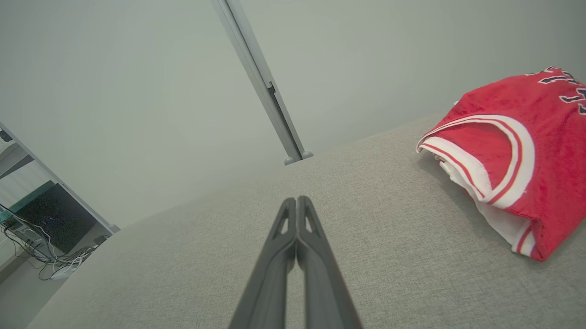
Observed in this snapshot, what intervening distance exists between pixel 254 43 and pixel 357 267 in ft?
2.225

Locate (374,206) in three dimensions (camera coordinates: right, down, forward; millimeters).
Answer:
(107, 31, 288)

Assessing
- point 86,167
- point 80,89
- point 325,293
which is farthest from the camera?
point 86,167

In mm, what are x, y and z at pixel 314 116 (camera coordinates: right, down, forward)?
(78, -222, 759)

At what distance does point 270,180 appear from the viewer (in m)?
0.471

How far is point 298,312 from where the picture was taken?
0.216 meters

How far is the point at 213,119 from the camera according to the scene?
2.602 feet

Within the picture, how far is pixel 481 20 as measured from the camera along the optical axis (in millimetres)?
571

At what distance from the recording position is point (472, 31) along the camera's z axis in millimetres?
587

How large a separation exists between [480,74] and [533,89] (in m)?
0.555

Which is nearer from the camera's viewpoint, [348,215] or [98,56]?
[348,215]

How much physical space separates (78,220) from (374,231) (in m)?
2.397

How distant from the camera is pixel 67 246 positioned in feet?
5.528

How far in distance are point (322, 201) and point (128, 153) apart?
898 mm

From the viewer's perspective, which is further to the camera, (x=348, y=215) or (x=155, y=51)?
(x=155, y=51)

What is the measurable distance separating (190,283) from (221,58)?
646 mm

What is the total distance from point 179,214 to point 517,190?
1.905ft

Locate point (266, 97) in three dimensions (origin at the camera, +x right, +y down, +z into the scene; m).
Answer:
(-0.082, -0.282, 0.742)

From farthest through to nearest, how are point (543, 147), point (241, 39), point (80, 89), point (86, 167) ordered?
point (86, 167), point (80, 89), point (241, 39), point (543, 147)

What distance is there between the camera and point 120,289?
1.231 ft

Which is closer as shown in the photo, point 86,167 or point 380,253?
point 380,253

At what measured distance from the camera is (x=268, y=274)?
6.6 centimetres

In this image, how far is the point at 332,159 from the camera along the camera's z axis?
1.473 feet
